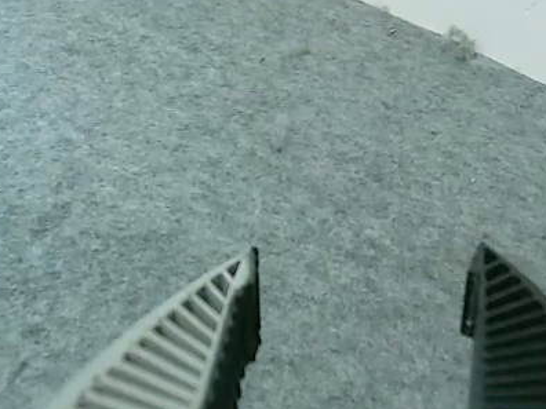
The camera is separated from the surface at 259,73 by 13.8 inches.
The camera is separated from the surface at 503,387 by 3.7 inches.
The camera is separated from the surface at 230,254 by 10.2 inches.
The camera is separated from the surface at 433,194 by 11.7 inches.
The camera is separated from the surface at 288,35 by 15.1 inches.
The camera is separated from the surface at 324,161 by 12.0 inches.
